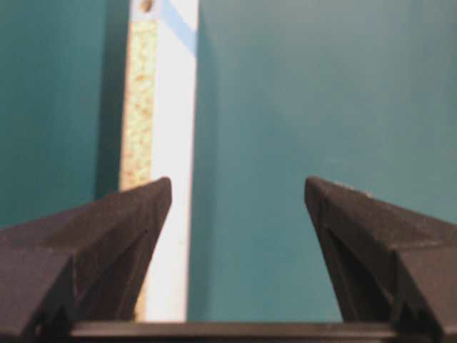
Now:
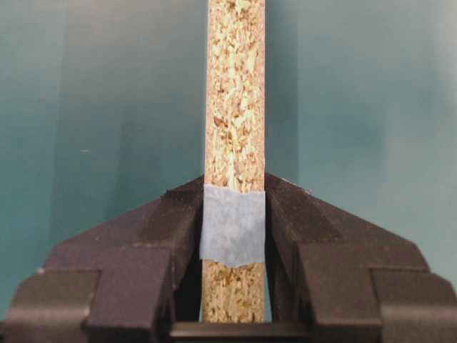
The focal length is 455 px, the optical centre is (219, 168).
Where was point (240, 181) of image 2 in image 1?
out of view
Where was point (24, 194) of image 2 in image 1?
[367, 72]
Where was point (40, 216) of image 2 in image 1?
[382, 88]
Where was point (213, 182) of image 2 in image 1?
out of view
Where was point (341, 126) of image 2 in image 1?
out of view
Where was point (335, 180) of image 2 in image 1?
out of view
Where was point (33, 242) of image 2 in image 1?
[379, 108]
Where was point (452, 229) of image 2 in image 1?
out of view
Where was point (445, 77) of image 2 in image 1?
out of view
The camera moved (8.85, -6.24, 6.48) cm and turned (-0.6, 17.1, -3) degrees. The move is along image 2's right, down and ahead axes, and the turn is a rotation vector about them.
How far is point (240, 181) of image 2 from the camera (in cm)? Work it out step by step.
In image 1: out of view, so can't triangulate
Estimated depth ≈ 13.0 cm
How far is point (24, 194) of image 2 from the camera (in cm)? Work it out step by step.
In image 1: (367, 72)
Lens distortion: small
With the camera's turn undone = (367, 72) rotated by (0.6, -17.1, 3) degrees = (231, 76)
Parallax in x = 231 - 24 = 207 px
Pixels from centre = 231 - 219 = 12 px
Depth = (focal length × move right - pixels from centre × move ahead) / parallax = (455 × 8.85 - 12 × 6.48) / 207 = (4026.75 - 77.76) / 207 = 3948.99 / 207 = 19.1 cm
